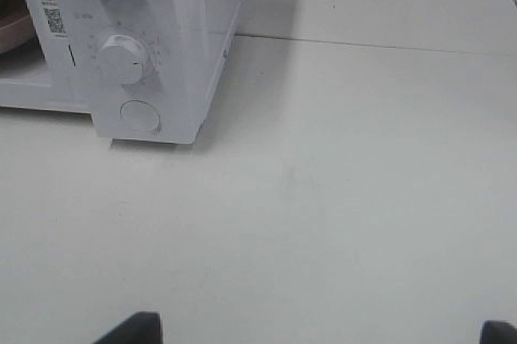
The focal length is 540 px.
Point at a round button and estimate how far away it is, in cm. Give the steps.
Position in the image: (141, 115)
Opposite edges: (121, 115), (159, 115)
Apparent size = 159 − 121 = 38 px
True size ≈ 3.4 cm
Depth = focal length × true size ÷ apparent size = 540 × 3.4 ÷ 38 = 48.3 cm
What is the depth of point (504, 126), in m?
0.593
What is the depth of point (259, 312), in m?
0.418
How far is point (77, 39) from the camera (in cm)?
44.0
